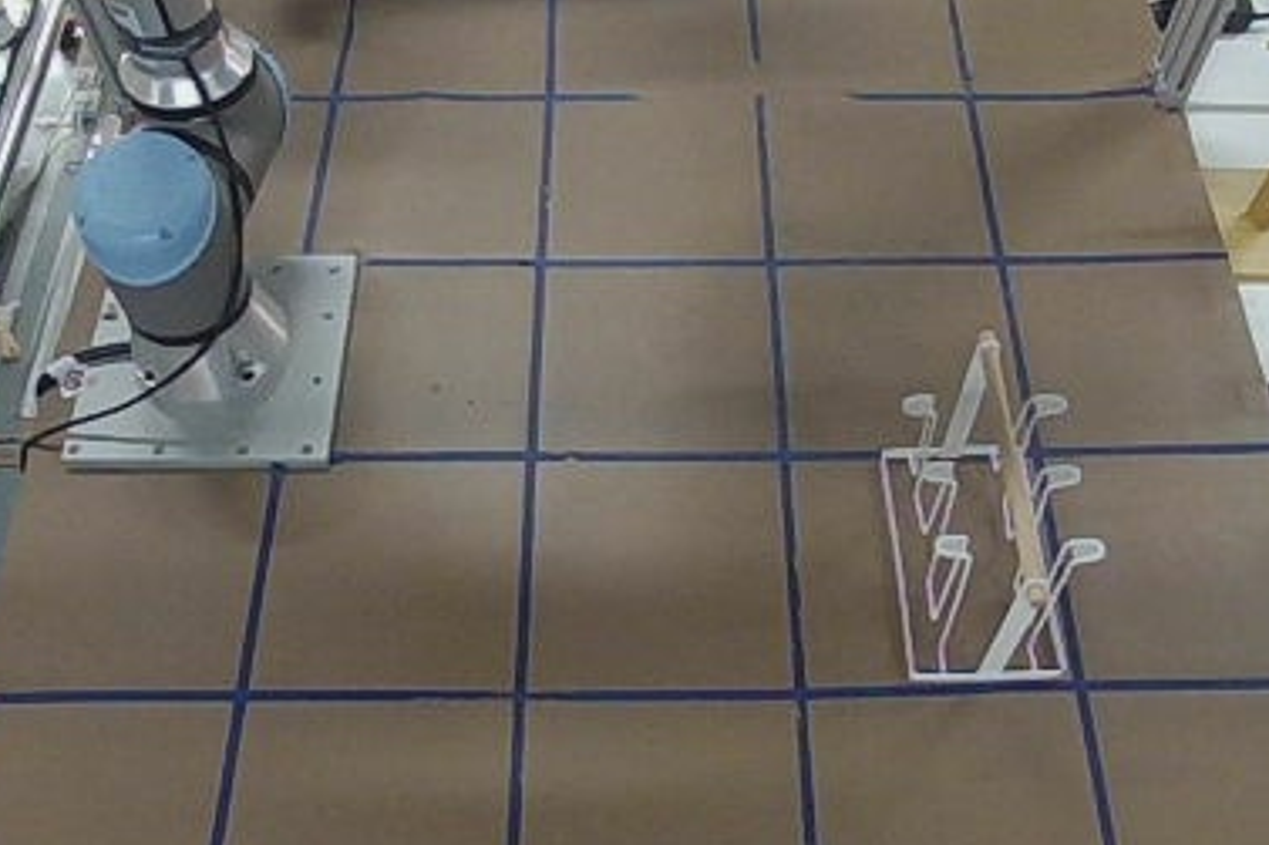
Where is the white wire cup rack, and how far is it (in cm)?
(977, 590), 110.5 cm
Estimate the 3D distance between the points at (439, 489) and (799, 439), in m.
0.346
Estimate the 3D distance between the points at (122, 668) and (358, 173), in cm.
59.8
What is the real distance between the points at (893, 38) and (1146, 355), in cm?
50.8
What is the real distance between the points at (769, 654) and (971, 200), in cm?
58.7
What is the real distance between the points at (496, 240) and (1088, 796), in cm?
79.7
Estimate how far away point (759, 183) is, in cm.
135.1
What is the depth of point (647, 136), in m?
1.390
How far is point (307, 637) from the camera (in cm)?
108.9
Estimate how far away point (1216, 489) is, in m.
1.152
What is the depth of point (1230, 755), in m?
1.029
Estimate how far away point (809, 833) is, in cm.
100.2
